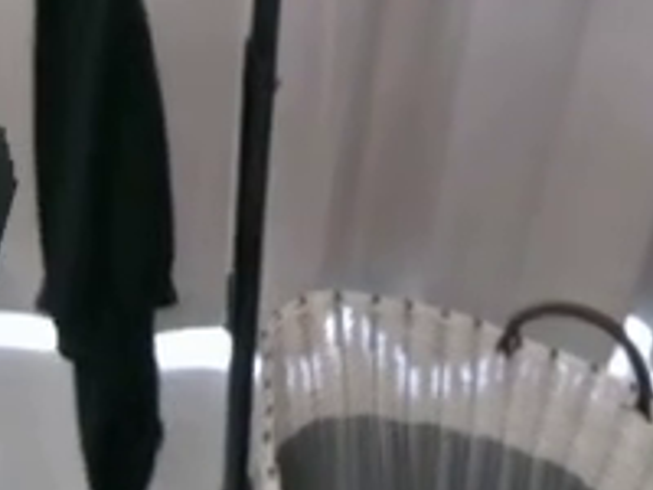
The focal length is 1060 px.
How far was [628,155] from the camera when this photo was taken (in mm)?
1306

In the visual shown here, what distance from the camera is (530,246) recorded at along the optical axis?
1.395 meters

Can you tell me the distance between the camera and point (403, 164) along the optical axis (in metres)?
1.317

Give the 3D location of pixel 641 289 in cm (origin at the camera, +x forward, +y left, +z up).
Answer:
(143.7, -42.2, -5.7)

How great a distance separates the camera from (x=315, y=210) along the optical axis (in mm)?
1359

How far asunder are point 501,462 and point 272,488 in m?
0.342

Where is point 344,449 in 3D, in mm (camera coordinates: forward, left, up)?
(1142, -16, -214)

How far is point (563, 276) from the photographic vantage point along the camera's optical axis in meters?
1.424

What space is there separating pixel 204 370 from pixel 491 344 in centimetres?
58.4

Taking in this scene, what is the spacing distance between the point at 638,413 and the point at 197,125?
0.618 m

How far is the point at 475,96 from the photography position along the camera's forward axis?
1.263 m

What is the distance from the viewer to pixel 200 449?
141.9 centimetres

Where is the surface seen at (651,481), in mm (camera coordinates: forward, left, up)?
(998, -299, -218)

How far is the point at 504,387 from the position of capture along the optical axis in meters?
1.050

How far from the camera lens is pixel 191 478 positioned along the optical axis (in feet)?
4.544
